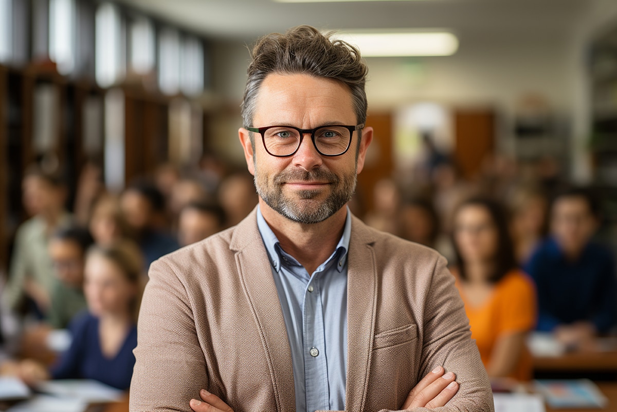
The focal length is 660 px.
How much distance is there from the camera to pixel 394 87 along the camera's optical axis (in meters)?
13.8

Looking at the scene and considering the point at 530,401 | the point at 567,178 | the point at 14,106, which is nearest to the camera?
the point at 530,401

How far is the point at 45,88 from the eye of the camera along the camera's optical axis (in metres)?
6.71

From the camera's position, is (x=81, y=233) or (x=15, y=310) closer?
(x=81, y=233)

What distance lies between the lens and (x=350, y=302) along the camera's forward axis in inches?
55.8

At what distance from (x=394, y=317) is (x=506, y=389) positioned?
126 cm

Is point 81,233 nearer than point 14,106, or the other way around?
point 81,233

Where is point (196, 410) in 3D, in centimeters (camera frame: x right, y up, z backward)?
(-22, -41, -131)

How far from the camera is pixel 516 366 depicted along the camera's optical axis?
280 centimetres

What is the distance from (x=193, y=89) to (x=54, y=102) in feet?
20.1

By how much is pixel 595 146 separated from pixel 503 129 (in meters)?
4.34

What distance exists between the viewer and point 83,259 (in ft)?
12.1

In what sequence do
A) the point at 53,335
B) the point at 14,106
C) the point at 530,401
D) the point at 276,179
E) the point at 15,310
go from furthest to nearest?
1. the point at 14,106
2. the point at 15,310
3. the point at 53,335
4. the point at 530,401
5. the point at 276,179

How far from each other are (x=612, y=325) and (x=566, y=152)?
32.3 feet

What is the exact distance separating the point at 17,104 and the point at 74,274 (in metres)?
3.13

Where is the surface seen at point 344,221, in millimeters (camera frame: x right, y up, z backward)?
(84, -35, -1526)

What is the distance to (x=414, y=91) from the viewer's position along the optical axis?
13719 mm

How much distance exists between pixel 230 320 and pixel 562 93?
1343 centimetres

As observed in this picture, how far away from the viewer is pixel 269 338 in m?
1.35

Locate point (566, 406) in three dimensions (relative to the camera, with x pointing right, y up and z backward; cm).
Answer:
(93, -72, -237)

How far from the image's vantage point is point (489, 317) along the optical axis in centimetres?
281

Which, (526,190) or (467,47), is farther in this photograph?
(467,47)

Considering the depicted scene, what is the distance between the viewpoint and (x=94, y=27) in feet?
28.9
